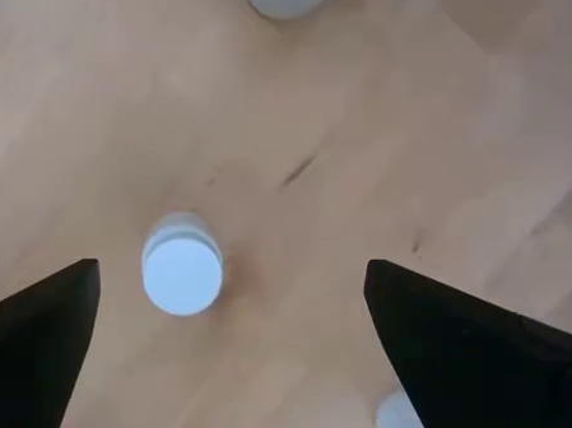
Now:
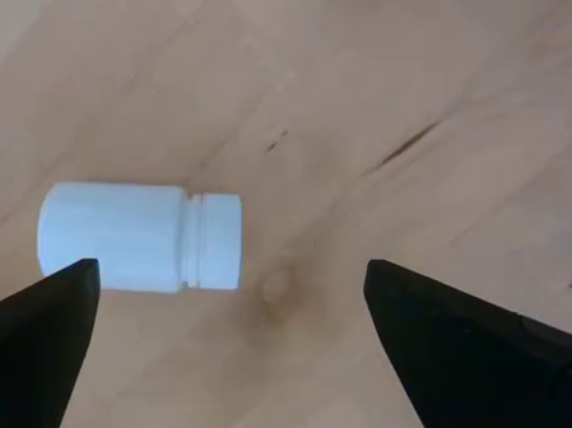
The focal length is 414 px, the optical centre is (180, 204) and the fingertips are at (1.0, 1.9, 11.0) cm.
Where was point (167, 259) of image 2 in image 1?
[150, 267]
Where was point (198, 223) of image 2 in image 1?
[167, 240]
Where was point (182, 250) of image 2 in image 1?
[159, 260]
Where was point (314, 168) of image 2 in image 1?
[242, 191]
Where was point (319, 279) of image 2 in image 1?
[255, 270]
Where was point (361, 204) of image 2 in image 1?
[275, 212]
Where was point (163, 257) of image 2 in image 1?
[147, 267]
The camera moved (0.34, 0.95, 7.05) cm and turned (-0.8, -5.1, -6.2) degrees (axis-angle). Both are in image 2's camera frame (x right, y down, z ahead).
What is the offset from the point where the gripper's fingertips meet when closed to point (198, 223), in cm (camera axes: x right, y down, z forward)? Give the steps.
In image 1: (167, 240)
Lens distortion: small, but the shift is too small to rely on once the turn is undone
Depth: about 14.8 cm
Right of the camera = (x - centre x) * depth / focal length = (198 - 180) * 14.8 / 414 = 0.6 cm
Down from the camera = (y - centre y) * depth / focal length = (223 - 204) * 14.8 / 414 = 0.7 cm
From the fingertips = (right, down, depth) - fingertips = (0.6, 0.7, 14.8) - (1.0, 1.9, 11.0) = (-0.4, -1.2, 3.8) cm
Between the fingers? no
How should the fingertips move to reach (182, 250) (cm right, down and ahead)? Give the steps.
In image 1: (159, 260)
Lens distortion: small
With the camera's turn undone = (159, 260) rotated by (0.8, 5.1, 6.2) degrees = (190, 253)
Disparity in x = 190 - 182 = 8 px, too small to triangulate
Depth: about 14.7 cm
Right of the camera = (x - centre x) * depth / focal length = (182 - 180) * 14.7 / 414 = 0.1 cm
Down from the camera = (y - centre y) * depth / focal length = (250 - 204) * 14.7 / 414 = 1.6 cm
From the fingertips = (right, down, depth) - fingertips = (0.1, 1.6, 14.7) - (1.0, 1.9, 11.0) = (-0.9, -0.3, 3.7) cm
Between the fingers? no
